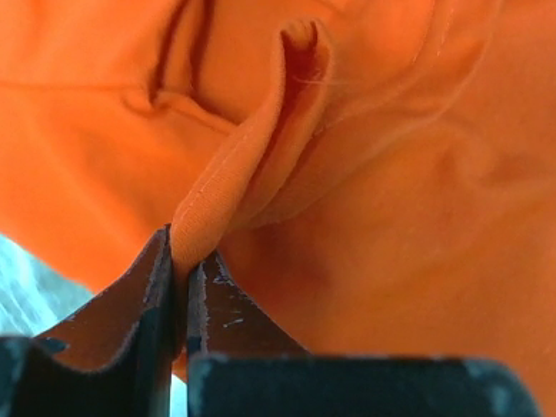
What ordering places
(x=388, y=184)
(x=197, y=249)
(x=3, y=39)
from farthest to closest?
(x=3, y=39) > (x=388, y=184) > (x=197, y=249)

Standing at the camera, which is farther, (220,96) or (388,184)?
(220,96)

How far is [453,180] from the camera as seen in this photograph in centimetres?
18.5

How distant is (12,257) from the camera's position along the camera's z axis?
0.221 metres

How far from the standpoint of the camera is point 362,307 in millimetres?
184

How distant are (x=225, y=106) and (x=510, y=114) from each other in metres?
0.097

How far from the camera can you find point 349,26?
7.59 inches

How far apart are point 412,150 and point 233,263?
0.067 meters

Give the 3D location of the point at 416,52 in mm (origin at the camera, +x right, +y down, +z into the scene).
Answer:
(43, -49, 177)

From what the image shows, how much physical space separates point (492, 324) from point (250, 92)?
0.112 meters

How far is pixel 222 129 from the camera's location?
0.197 m

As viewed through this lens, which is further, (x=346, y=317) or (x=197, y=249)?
(x=346, y=317)

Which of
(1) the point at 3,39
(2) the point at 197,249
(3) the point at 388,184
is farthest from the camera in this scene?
(1) the point at 3,39

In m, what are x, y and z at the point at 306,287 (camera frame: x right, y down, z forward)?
(0.009, 0.025, 0.183)

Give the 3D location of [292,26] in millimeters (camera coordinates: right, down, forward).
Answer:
(3, -44, 133)

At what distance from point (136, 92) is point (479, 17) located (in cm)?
11.5

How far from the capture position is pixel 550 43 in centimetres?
18.7

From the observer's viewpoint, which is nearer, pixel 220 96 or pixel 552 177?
pixel 552 177

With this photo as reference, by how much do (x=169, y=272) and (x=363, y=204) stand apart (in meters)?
0.087

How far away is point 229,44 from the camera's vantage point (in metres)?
0.208

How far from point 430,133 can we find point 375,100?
0.071ft

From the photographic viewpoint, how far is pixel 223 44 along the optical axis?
0.208 meters

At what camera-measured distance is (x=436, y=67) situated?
0.178 meters
